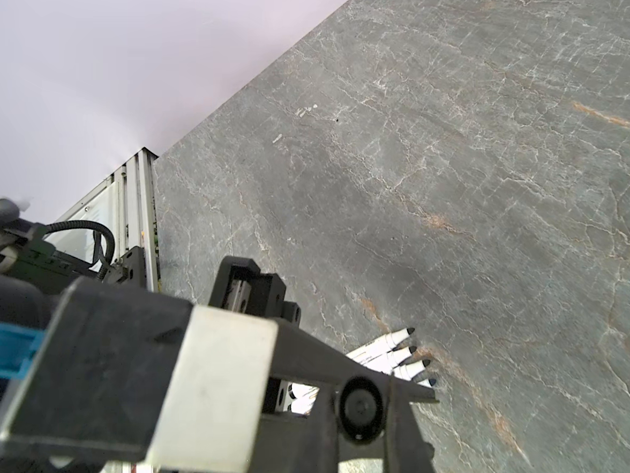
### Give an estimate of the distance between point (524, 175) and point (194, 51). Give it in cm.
Approximately 52.2 centimetres.

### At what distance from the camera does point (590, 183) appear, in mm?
Approximately 277 millimetres.

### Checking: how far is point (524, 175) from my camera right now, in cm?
Approximately 30.8 centimetres.

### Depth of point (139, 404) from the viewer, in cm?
Approximately 8.0 centimetres.

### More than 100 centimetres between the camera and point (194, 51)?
No.

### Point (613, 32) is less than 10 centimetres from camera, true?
No.

